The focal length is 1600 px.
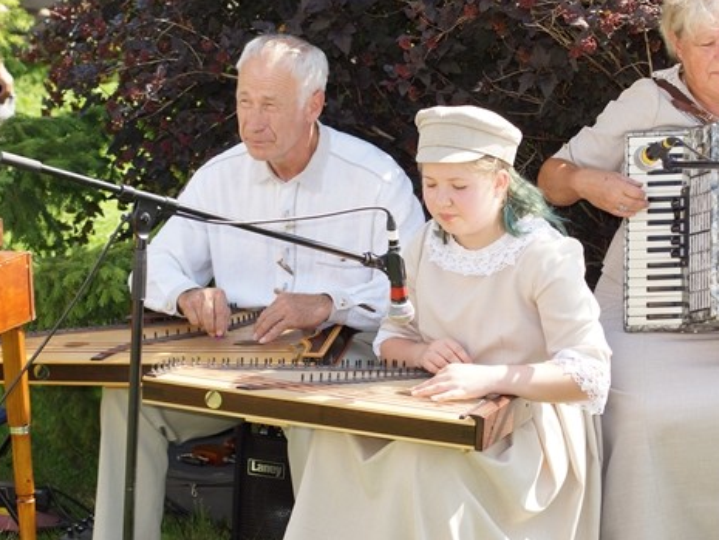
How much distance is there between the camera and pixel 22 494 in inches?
177

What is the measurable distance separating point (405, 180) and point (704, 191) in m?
1.03

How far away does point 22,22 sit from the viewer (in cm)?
620

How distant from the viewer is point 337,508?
4.15 meters

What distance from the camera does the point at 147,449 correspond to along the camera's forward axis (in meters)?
4.69

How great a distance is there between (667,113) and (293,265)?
1.24 metres

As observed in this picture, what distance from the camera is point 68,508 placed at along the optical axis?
218 inches

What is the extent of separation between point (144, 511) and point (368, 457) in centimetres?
90

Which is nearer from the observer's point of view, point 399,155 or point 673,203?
point 673,203

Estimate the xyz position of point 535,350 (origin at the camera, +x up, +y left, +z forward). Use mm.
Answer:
(-211, -463, 4180)

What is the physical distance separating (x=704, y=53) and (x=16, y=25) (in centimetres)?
284

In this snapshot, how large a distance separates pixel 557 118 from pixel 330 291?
1112mm

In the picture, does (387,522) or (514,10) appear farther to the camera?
(514,10)

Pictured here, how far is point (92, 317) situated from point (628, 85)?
6.44ft

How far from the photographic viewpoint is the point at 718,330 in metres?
4.58

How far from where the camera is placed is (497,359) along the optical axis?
4.19 m

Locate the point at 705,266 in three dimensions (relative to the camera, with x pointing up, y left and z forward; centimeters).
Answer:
(1, -96, 438)

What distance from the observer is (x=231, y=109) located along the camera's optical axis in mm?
5704

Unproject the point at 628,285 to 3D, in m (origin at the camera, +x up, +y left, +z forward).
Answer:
(-0.04, -0.76, 4.50)

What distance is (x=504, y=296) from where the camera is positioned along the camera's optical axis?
13.6 feet

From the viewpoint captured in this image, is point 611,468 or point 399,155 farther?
point 399,155
